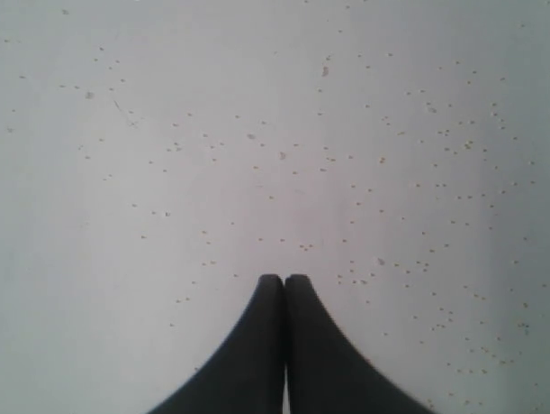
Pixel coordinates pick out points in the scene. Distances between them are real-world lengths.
> Report the point-to-point distance between the spot at pixel (21, 389) and the spot at pixel (213, 87).
229 mm
> Please tell me the depth of the spot at pixel (526, 372) as seen from the camera.
287 mm
> camera to the spot at pixel (505, 124) distance pls
278 mm
> What is the depth value of the spot at pixel (21, 389)?
292 mm
> Please compute the straight-line distance between the spot at pixel (526, 372) and the spot at pixel (347, 102).
205 mm
> Work out how far the spot at pixel (347, 102) is from the camera's viewpoint.
279 mm
> What's the camera depth reading for the spot at pixel (442, 334)?
287 mm
> Depth of the spot at pixel (94, 142) from the viewer?
282 mm
